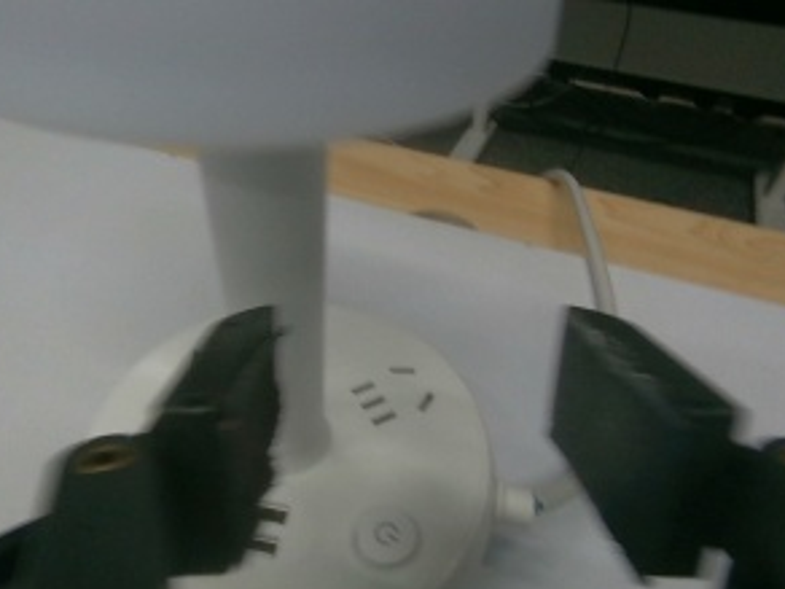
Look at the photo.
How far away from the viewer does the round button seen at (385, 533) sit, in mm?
Estimated at 149 mm.
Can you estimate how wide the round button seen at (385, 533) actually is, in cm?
Maybe 1.6 cm.
